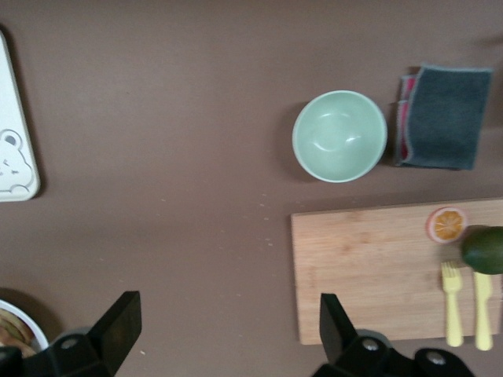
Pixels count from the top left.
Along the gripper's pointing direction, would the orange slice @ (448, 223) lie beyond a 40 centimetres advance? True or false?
False
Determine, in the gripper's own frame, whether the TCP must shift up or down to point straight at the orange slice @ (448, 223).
down
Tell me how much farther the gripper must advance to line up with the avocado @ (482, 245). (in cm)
25.0
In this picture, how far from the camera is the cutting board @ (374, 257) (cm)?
48.2
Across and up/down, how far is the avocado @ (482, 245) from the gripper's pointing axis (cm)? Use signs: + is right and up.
[+33.4, -4.8]
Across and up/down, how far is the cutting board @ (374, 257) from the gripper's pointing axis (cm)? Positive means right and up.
[+20.6, -8.4]
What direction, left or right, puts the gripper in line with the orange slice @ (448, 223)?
right
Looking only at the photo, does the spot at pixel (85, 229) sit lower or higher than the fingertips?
Higher
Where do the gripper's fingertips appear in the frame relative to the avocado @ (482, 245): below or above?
Below
